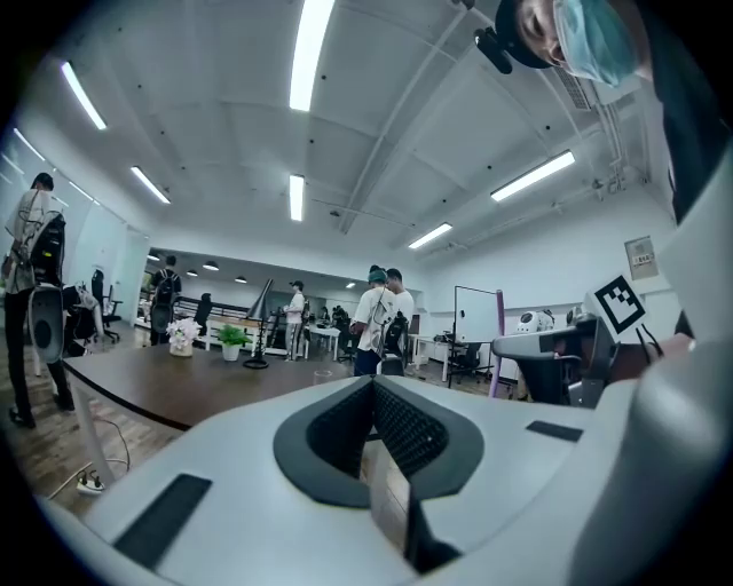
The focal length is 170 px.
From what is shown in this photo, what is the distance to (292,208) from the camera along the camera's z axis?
2624 millimetres

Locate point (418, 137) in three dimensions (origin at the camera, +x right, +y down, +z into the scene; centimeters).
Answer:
(64.8, -198.4, 173.0)

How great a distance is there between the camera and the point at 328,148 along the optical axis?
7.302ft

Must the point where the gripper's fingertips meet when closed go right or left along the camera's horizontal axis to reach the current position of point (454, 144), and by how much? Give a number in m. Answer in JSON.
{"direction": "right", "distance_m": 1.166}

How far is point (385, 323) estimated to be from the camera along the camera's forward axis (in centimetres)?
138.6

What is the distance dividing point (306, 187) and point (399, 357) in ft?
11.518

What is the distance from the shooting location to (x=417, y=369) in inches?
140.14

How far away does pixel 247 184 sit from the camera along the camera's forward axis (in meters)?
2.909

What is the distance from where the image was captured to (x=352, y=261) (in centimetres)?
448.1

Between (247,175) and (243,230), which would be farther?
(243,230)

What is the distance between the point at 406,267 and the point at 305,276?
3056 mm

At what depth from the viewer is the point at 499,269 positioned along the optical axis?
303.3 centimetres

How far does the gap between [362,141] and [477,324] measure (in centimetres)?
331.3

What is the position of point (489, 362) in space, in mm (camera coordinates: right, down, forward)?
(2407, 1388, 2876)

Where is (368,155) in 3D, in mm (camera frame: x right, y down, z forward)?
(3, -2166, 2301)

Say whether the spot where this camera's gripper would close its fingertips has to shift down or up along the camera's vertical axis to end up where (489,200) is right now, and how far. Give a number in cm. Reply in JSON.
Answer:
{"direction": "up", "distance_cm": 167.1}

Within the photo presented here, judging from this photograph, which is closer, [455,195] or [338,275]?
[455,195]

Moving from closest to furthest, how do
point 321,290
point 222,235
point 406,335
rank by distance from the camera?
point 406,335
point 222,235
point 321,290

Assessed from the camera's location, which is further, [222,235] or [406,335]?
[222,235]

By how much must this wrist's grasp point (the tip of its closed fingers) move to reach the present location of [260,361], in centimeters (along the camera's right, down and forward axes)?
(-63.5, 34.9, 76.7)

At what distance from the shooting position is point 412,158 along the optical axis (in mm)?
2173

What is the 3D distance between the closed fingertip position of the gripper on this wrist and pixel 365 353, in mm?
1413

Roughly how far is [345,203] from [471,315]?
3302 mm

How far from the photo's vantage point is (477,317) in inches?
97.63

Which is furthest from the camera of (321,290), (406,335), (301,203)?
(321,290)

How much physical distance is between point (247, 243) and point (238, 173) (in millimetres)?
1587

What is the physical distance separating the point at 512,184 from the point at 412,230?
248.0 centimetres
